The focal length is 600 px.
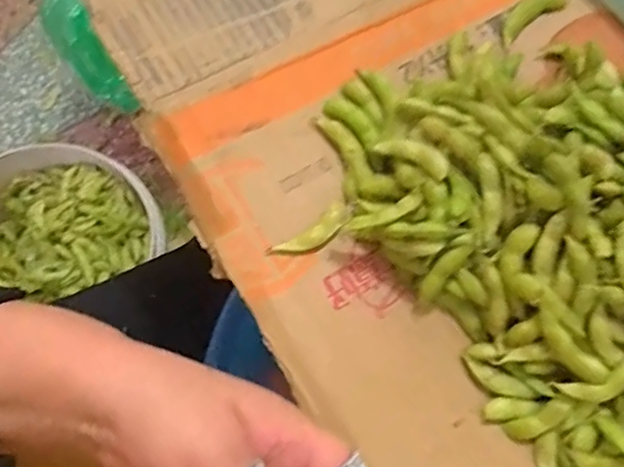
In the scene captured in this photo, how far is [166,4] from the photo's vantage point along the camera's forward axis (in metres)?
0.370

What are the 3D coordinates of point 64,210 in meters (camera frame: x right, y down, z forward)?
(-0.336, -0.031, 0.815)

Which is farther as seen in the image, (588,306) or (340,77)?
(340,77)

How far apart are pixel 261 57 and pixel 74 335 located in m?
0.196

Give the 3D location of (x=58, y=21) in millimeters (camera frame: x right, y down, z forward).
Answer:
(-326, -273, 772)

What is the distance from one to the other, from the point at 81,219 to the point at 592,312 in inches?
27.15

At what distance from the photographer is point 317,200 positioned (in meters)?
0.341

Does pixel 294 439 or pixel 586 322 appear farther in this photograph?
pixel 586 322

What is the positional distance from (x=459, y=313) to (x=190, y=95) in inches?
7.74

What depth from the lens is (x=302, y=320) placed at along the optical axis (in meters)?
0.320

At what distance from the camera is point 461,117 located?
335 mm

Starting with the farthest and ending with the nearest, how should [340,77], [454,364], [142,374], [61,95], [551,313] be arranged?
[61,95]
[340,77]
[454,364]
[551,313]
[142,374]

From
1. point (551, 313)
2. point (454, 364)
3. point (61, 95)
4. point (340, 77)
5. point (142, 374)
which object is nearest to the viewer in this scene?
point (142, 374)

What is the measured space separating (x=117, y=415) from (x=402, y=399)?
144mm

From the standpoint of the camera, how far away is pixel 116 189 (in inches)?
32.30

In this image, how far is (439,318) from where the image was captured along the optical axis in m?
0.323

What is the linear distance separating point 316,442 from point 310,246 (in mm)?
105

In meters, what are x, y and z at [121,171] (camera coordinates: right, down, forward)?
(-0.263, -0.086, 0.831)

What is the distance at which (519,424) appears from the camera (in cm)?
30.3

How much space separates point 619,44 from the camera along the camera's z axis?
0.381m

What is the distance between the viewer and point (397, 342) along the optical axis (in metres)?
0.321

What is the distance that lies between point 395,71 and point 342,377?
0.611 ft
